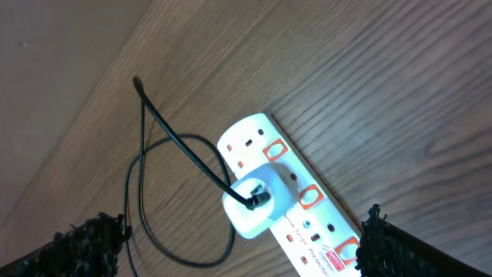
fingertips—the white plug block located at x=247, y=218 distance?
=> roughly 5.2 in
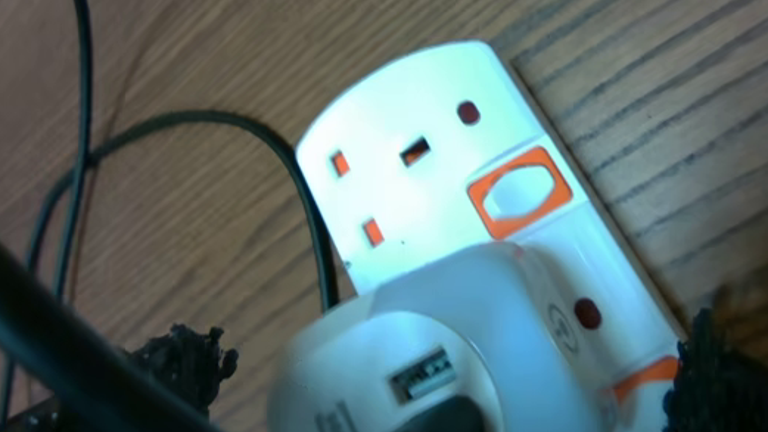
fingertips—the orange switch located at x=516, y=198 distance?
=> roughly 1.6 in
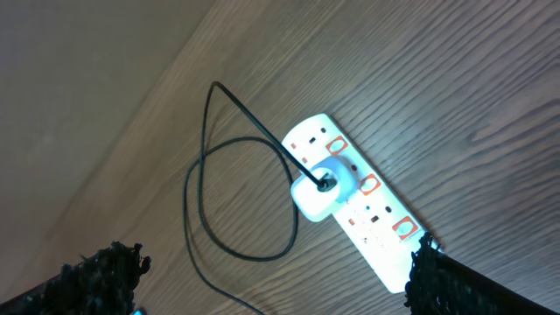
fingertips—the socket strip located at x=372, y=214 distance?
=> roughly 8.9 in
